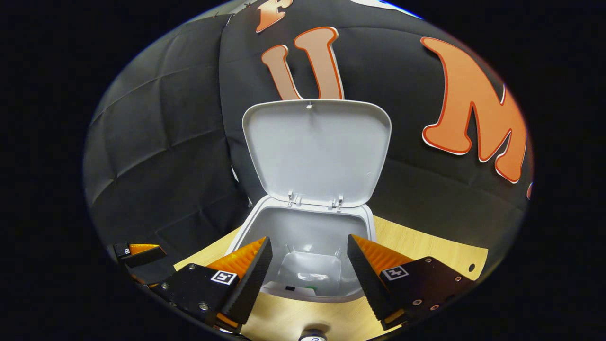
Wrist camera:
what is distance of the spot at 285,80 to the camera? Measured from the camera, the spot at 285,80 is 0.334m away.
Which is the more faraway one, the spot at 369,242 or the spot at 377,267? Depth comparison of the spot at 369,242 and the spot at 377,267: the farther is the spot at 369,242.
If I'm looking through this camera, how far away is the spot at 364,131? The camera depth at the spot at 364,131 is 0.181m.
